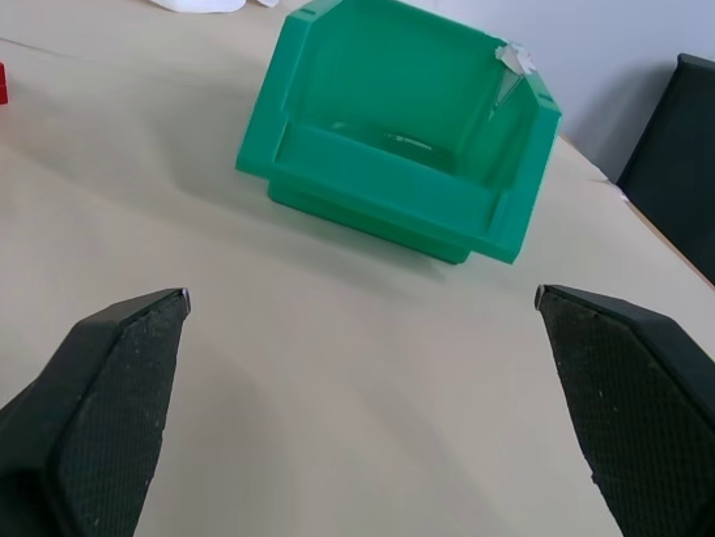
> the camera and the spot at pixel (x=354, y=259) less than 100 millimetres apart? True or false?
false
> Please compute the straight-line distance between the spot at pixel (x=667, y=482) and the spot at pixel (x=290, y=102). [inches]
Around 9 inches, point to point.
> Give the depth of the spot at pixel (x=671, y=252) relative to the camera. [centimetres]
It's roughly 37 centimetres from the lens.
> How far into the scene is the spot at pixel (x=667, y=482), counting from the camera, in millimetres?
It's 66 millimetres away.
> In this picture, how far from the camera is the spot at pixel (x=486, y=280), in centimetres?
The depth is 26 centimetres.
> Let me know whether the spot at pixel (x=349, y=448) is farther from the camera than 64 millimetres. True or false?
true
